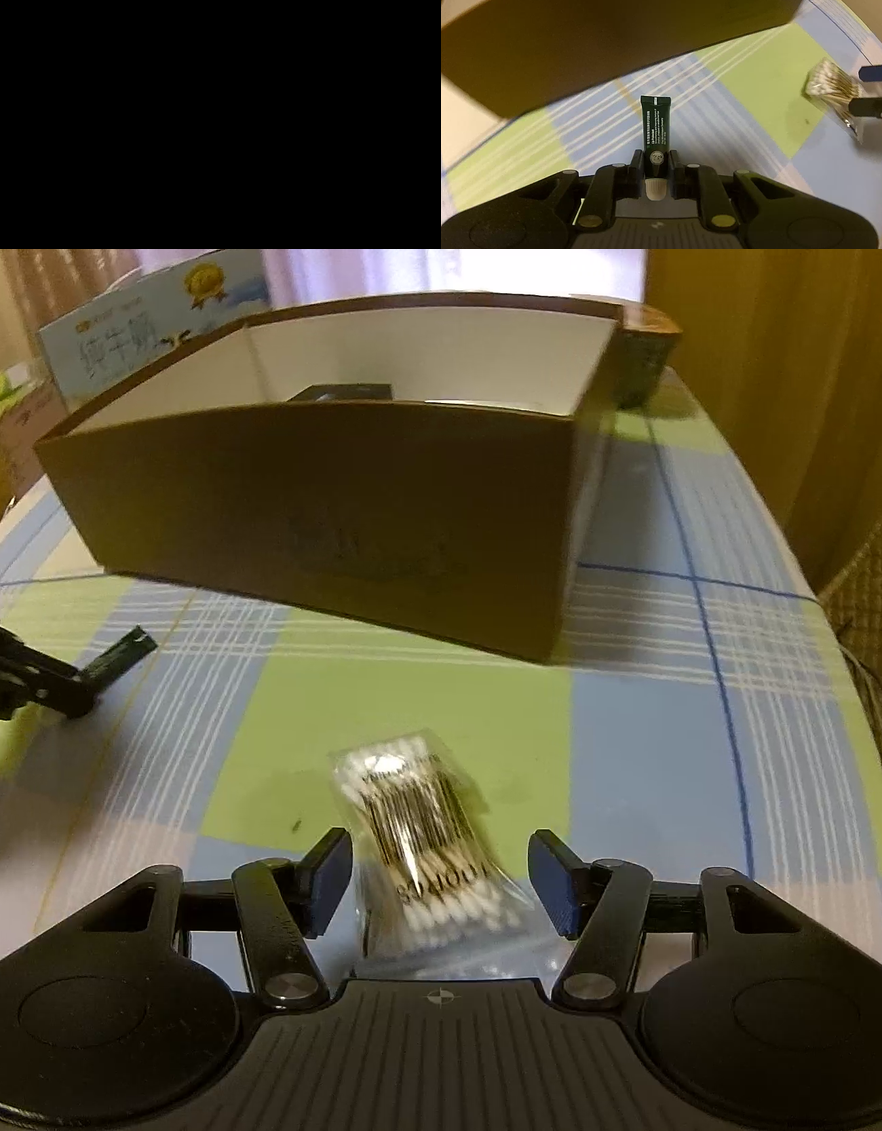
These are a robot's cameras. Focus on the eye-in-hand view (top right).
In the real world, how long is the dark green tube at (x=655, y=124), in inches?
2.8 in
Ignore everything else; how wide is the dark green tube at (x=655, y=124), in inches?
0.7 in
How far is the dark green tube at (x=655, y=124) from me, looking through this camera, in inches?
5.9 in
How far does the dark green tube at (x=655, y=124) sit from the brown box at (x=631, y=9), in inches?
3.0 in
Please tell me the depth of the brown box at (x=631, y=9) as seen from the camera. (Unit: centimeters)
13.1 cm
